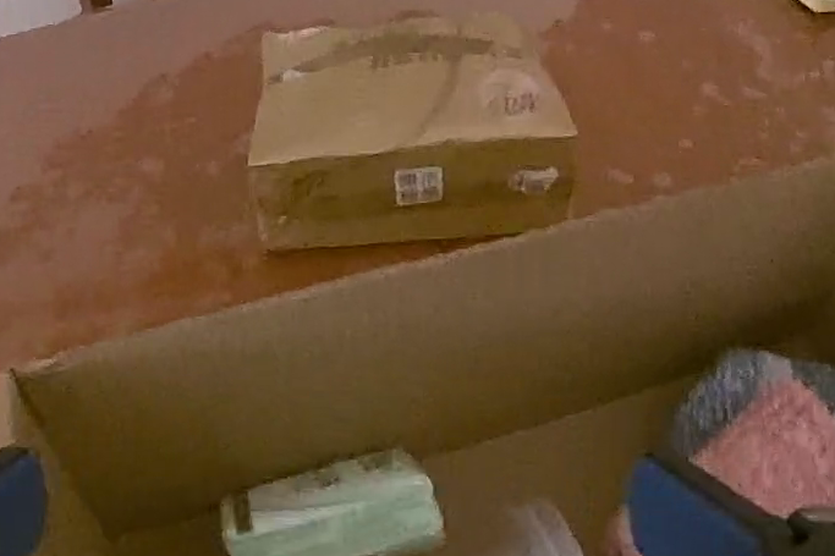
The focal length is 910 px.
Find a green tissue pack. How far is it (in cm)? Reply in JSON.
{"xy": [331, 516], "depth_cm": 25.7}
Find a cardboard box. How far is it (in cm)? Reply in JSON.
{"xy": [433, 350], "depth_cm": 26.2}
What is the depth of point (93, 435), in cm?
24.8
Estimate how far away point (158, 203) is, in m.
0.418
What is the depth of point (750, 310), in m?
0.302
